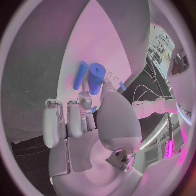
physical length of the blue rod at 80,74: 5.0cm.
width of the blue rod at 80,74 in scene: 1.4cm.
